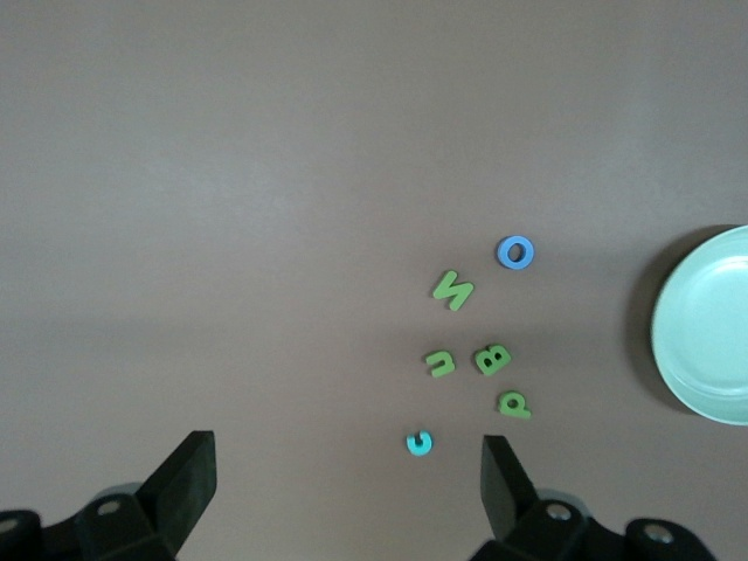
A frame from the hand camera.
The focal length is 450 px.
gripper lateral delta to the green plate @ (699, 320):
right: 33 centimeters
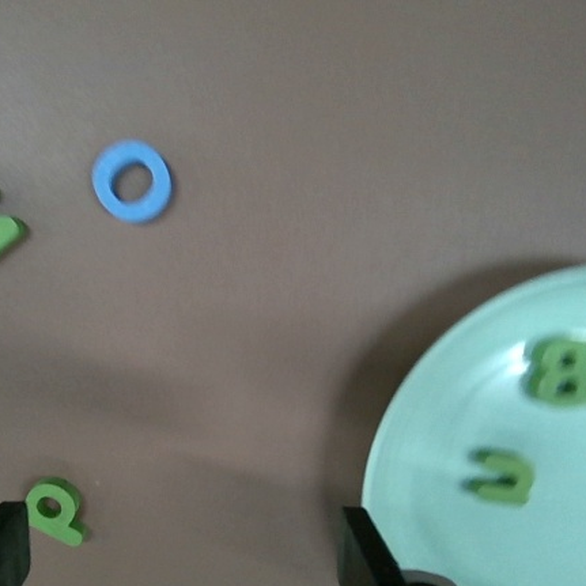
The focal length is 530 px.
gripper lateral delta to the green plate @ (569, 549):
right: 18 centimeters
